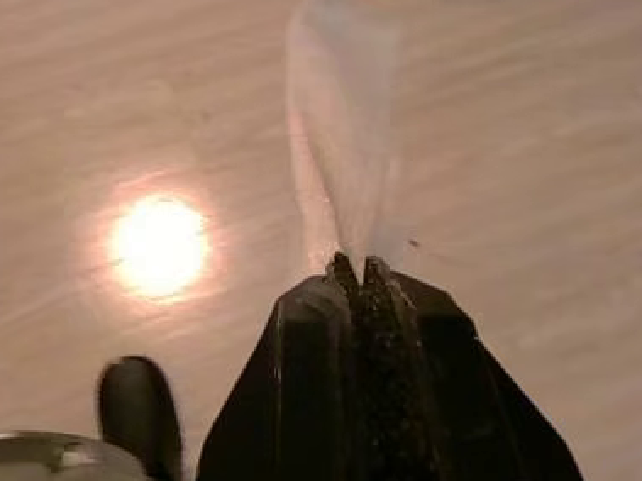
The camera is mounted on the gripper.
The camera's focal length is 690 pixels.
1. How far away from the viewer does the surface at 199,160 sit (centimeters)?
70.8
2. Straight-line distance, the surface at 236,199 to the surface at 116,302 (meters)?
0.158
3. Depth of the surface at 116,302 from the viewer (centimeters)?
67.5
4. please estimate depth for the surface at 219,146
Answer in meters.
0.710
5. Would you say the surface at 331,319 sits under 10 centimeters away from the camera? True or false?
True
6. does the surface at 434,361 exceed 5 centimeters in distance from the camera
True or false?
True
